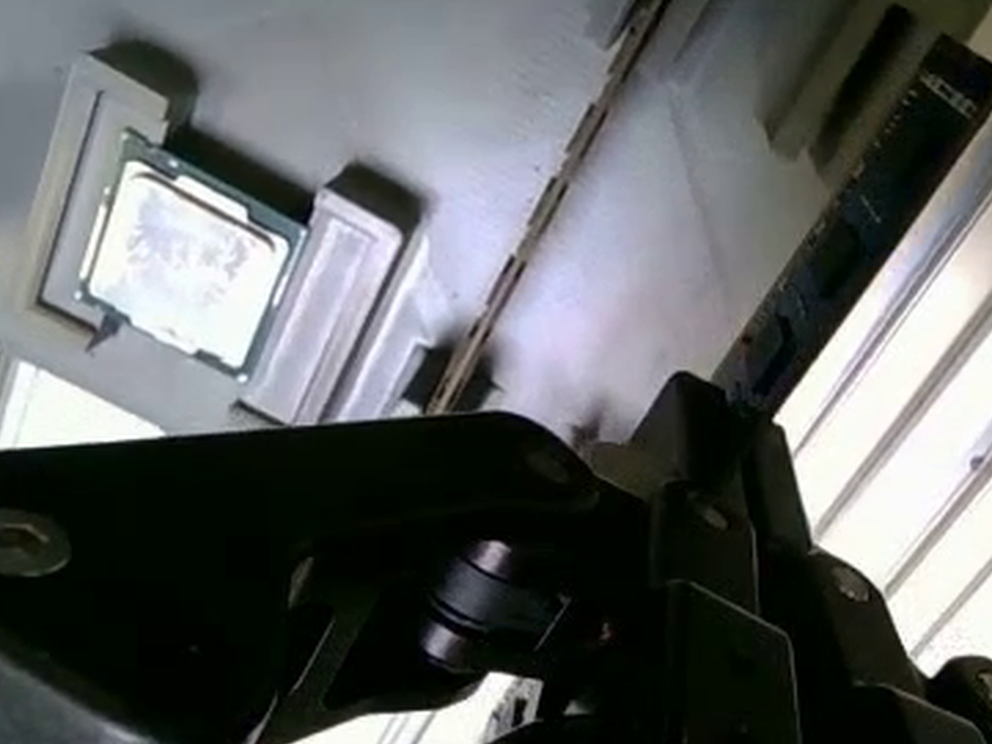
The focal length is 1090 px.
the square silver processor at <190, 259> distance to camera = 207 millimetres
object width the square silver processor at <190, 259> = 36 millimetres
